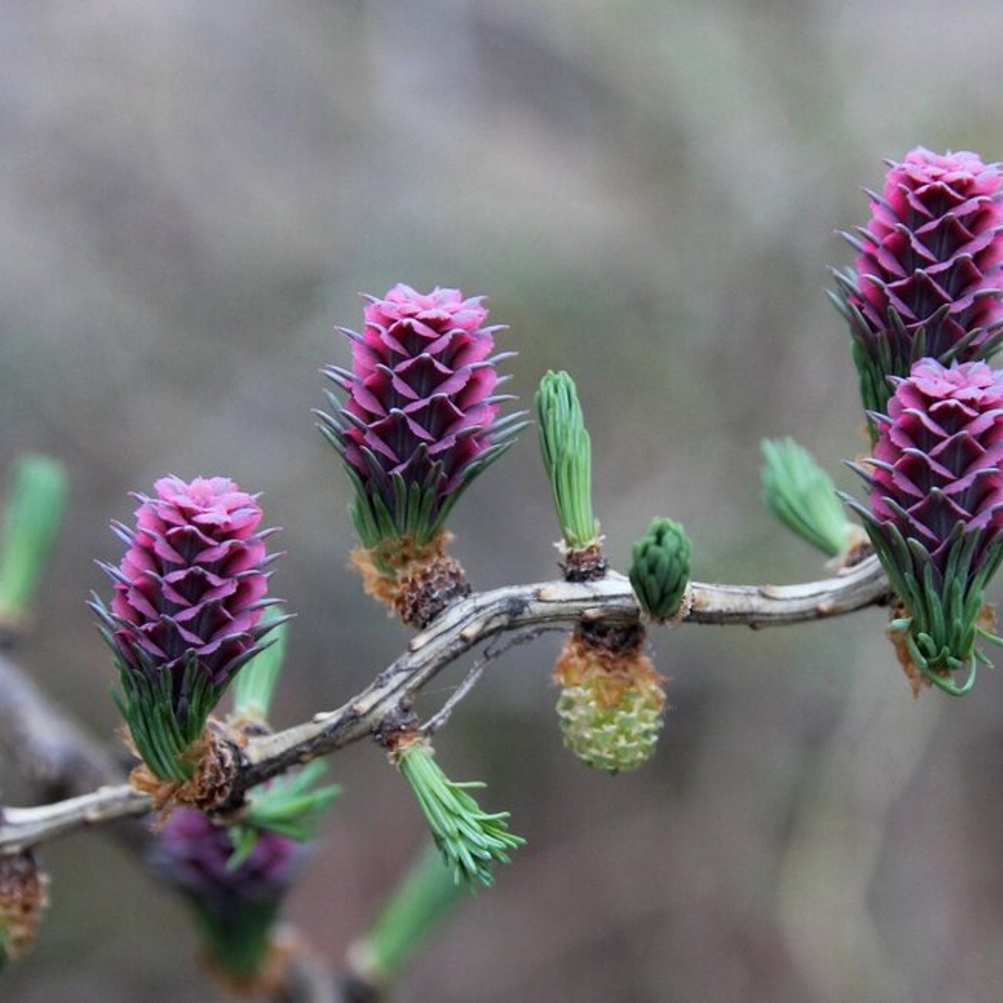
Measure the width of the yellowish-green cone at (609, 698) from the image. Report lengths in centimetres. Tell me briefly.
The real-world width of the yellowish-green cone at (609, 698) is close to 0.8 cm.
